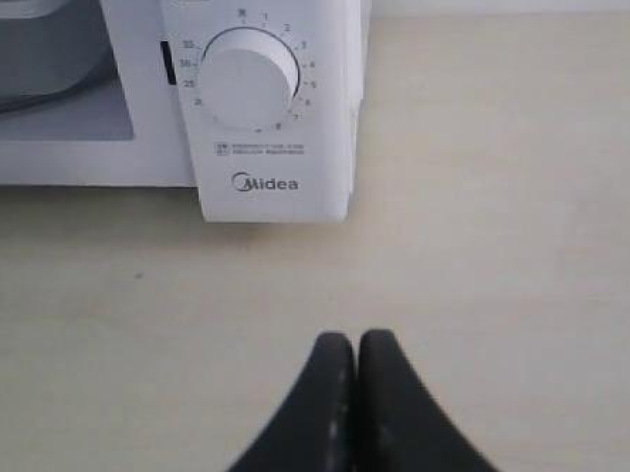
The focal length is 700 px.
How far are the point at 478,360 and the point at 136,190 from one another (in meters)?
0.244

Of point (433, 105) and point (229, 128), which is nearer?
point (229, 128)

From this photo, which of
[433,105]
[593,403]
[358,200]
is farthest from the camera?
[433,105]

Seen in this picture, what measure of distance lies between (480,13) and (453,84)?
13.1 cm

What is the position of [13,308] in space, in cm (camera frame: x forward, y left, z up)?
(38.1, 15.7, -3.7)

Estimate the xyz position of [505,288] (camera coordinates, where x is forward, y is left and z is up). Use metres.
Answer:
(0.366, -0.101, -0.028)

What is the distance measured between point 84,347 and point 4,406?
0.137 feet

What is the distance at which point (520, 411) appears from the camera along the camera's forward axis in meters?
0.308

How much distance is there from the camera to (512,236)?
1.305ft

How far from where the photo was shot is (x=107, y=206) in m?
0.443

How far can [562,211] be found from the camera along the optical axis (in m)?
0.412

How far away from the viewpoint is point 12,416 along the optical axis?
328mm

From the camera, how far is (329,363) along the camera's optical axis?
0.104 metres

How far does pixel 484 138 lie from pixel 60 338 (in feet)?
0.969

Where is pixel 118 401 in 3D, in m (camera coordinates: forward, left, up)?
(0.330, 0.089, -0.075)

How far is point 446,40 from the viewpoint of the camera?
603mm

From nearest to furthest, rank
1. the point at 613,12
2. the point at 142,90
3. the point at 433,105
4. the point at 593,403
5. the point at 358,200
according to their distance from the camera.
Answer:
the point at 593,403 < the point at 142,90 < the point at 358,200 < the point at 433,105 < the point at 613,12

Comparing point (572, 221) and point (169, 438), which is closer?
point (169, 438)

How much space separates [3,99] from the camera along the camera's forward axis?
442mm

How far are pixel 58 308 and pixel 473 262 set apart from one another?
0.221 meters

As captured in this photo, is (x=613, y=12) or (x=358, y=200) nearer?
(x=358, y=200)

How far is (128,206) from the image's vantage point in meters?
0.442

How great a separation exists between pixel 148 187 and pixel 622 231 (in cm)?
29.1
